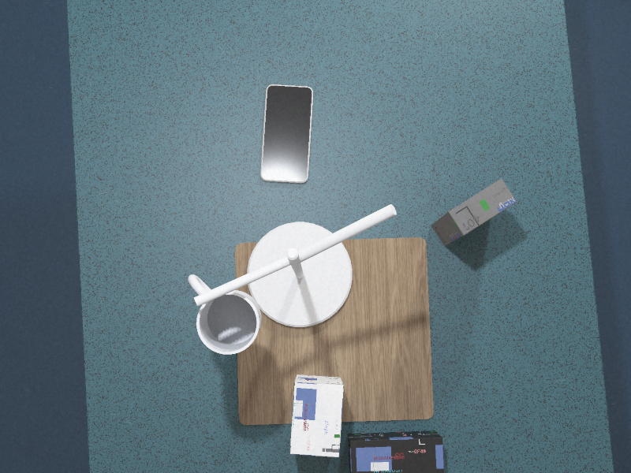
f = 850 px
Prompt: Point 303,441 and the phone at 286,134: which one is nearer to the camera?
Response: point 303,441

Prompt: By what amount is point 435,97 deeper than the mug at 226,319? I need it in metres.
Response: around 0.27 meters

Prompt: How far does the box at 316,415 lie from the point of view of this shot? I need it in metres.
Response: around 1.13 meters

Prompt: Need depth of point 324,236 from the camera. I need it in metres.
Response: around 1.29 meters

Prompt: How far from the box at 316,415 is the phone at 286,134? I need it in metres.
Response: around 0.44 meters

